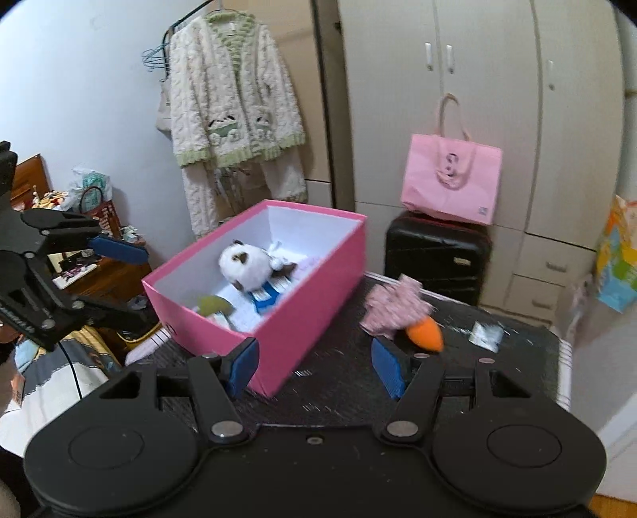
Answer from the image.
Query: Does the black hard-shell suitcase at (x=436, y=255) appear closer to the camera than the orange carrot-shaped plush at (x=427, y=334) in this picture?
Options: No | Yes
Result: No
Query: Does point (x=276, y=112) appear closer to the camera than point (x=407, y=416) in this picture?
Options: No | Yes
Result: No
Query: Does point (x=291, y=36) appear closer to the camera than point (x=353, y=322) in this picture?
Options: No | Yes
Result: No
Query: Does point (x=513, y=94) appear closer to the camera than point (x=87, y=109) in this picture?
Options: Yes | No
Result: Yes
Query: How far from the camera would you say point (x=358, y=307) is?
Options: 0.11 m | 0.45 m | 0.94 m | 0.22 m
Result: 0.45 m
